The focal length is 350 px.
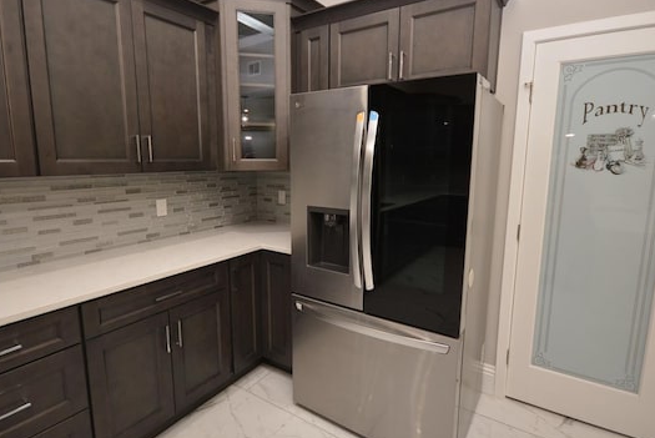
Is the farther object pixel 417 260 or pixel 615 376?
pixel 615 376

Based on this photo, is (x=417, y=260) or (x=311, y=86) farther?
(x=311, y=86)

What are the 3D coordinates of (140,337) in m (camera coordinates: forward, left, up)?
(1.66, 0.89, -0.56)

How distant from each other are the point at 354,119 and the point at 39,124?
1.36 m

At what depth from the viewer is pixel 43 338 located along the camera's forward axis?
1.33 metres

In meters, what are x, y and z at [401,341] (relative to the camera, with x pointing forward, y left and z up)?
(1.65, -0.34, -0.57)

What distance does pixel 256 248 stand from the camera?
2.20 m

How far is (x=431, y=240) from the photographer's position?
151cm

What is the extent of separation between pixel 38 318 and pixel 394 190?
58.9 inches

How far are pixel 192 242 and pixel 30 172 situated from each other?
0.98 m

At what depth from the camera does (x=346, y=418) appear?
1913mm

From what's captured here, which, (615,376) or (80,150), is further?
(615,376)

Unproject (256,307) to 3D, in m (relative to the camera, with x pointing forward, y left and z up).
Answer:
(2.30, 0.47, -0.58)

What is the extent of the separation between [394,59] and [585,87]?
0.99 meters

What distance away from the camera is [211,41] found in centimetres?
208

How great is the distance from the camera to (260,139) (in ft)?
7.36

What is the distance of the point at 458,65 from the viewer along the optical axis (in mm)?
1732

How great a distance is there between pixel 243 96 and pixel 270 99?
17 cm

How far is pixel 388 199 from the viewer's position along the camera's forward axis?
158 centimetres

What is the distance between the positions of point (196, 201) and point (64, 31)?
1.28 metres

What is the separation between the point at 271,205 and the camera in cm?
299
